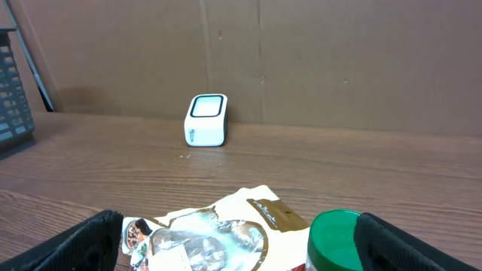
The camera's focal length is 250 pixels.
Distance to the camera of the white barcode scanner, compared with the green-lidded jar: farther.
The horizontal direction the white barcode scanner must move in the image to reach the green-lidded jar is right.
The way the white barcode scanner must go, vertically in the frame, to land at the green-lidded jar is down.
